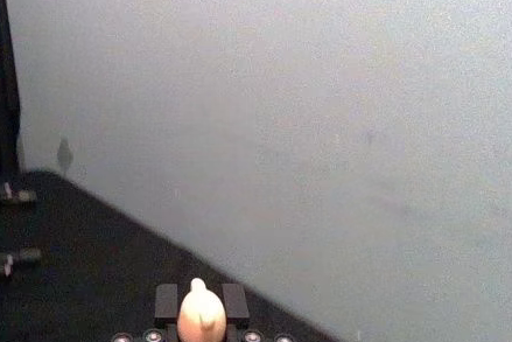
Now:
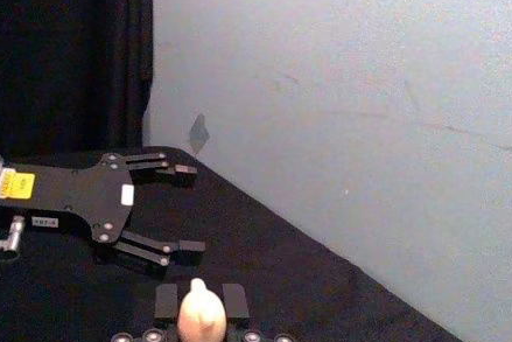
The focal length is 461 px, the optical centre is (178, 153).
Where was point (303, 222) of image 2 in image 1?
[150, 221]
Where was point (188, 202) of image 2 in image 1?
[54, 217]
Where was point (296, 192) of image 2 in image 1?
[142, 197]
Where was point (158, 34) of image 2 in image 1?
[19, 66]
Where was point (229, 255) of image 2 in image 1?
[86, 257]
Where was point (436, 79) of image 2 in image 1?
[217, 104]
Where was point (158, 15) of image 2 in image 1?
[17, 49]
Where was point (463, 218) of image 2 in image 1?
[245, 204]
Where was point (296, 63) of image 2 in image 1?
[128, 92]
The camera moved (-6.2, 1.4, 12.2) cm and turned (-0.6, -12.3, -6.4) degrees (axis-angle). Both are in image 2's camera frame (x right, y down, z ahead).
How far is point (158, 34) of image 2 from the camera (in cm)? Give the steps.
Match in image 1: (19, 66)
Lens distortion: small
Without the rotation = (19, 66) rotated by (0.6, 12.3, 6.4) degrees = (133, 54)
Shift in x = 133 - 158 = -25 px
Pixels from centre = 133 - 178 = -45 px
Depth = (focal length * move right - pixels from centre * move ahead) / shift = (461 * (-6.2) - (-45) * 12.2) / (-25) = (-2858.2 - (-549)) / (-25) = -2309.2 / (-25) = 92.4 cm
